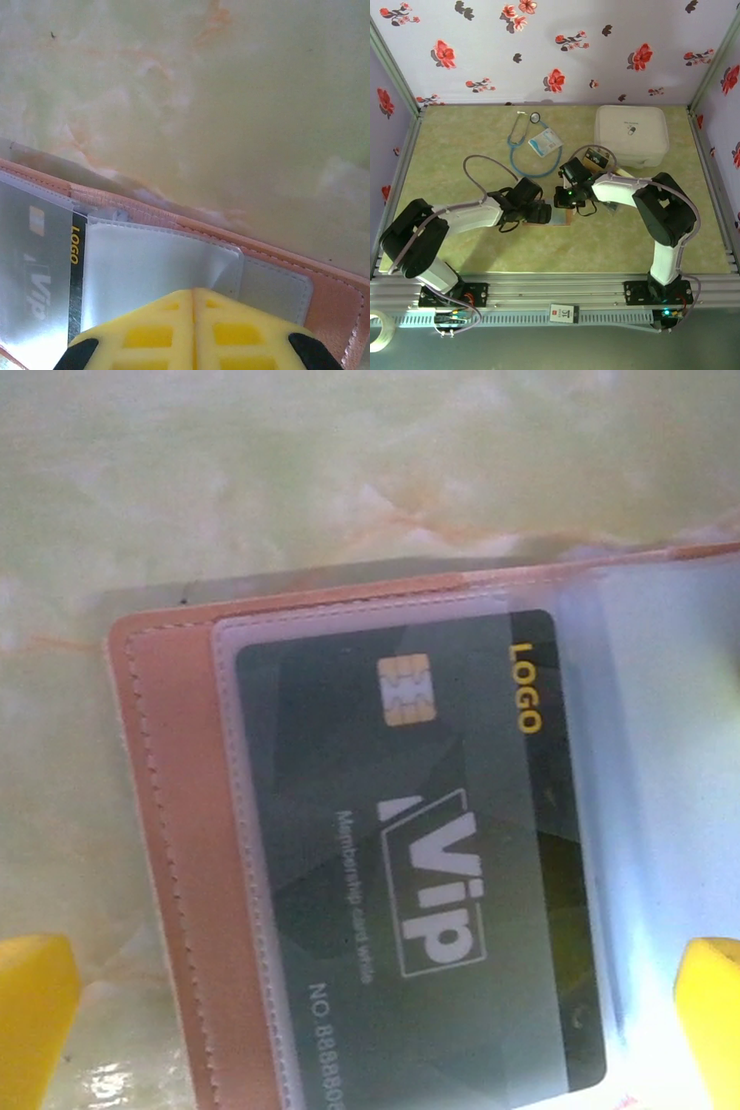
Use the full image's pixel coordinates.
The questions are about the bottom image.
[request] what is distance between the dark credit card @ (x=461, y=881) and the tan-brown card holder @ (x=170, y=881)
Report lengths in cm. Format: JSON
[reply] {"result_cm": 4.9}
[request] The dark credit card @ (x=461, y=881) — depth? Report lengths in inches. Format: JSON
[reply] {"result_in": 4.0}
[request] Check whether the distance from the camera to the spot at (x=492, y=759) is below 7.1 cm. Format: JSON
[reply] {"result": false}
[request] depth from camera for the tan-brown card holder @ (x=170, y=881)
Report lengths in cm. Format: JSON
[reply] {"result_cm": 10.1}
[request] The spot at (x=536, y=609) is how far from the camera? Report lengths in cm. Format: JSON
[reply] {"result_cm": 10.4}
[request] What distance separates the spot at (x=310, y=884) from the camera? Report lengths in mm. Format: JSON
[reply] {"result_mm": 99}
